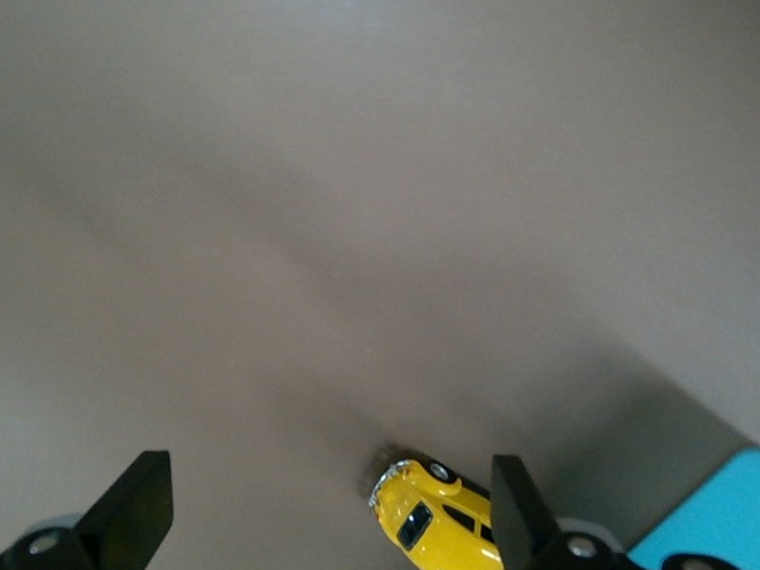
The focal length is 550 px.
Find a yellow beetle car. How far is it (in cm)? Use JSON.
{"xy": [437, 531], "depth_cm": 26.5}
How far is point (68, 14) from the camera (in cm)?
26.1
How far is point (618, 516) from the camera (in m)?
0.285
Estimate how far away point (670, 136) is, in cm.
24.5
